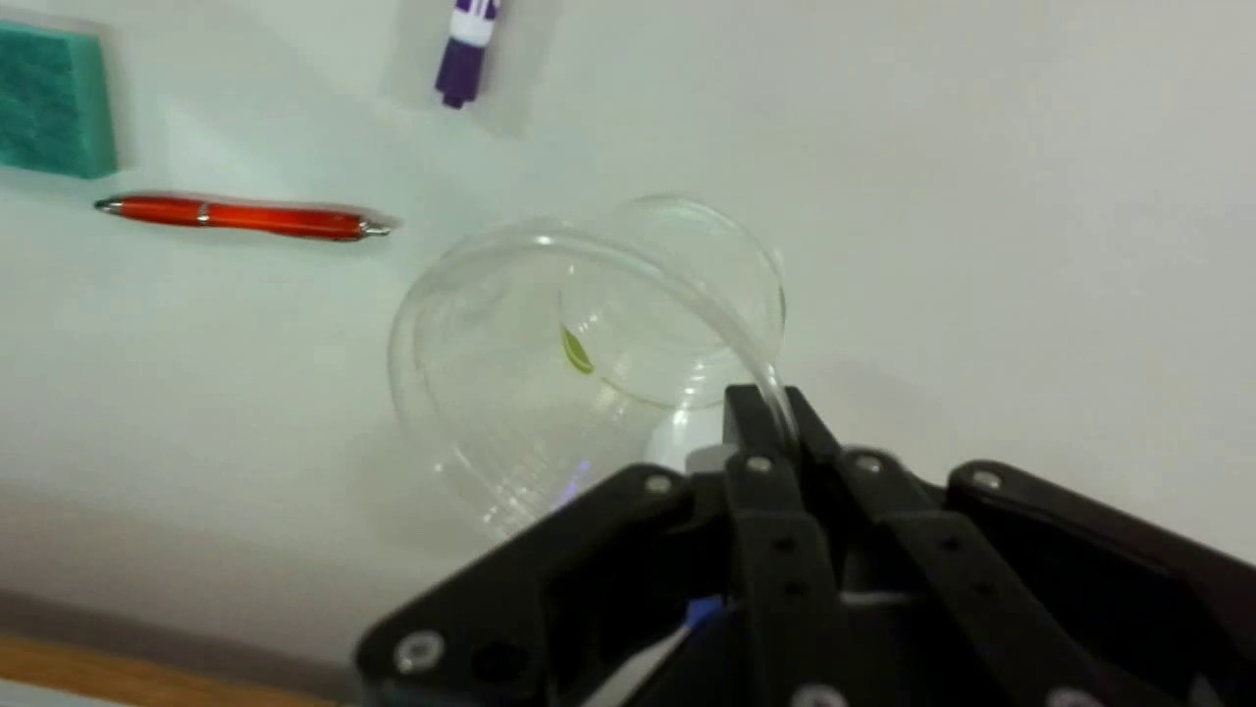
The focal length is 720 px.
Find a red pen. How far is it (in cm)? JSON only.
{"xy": [320, 224], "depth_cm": 34.3}
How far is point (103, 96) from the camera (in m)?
0.32
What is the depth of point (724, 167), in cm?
33.9
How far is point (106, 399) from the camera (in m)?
0.40
